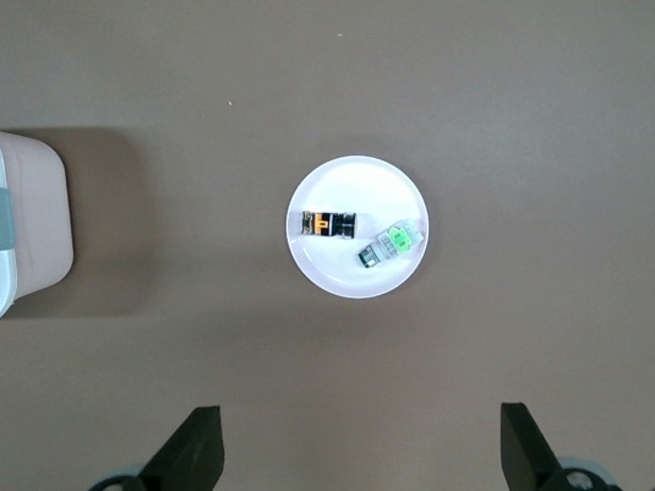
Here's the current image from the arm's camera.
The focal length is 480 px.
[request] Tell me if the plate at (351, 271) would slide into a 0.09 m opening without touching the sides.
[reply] no
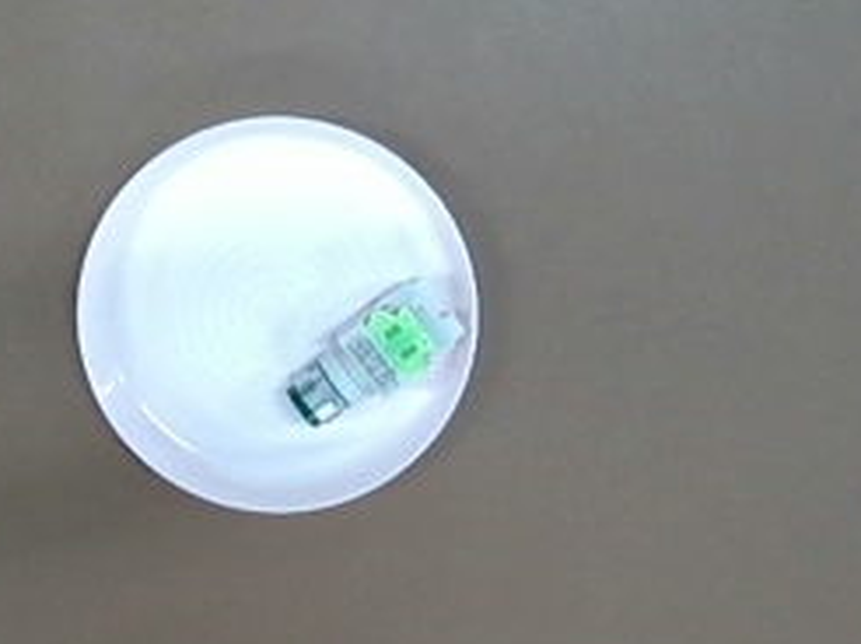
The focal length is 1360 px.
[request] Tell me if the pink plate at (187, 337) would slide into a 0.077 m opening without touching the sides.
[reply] no
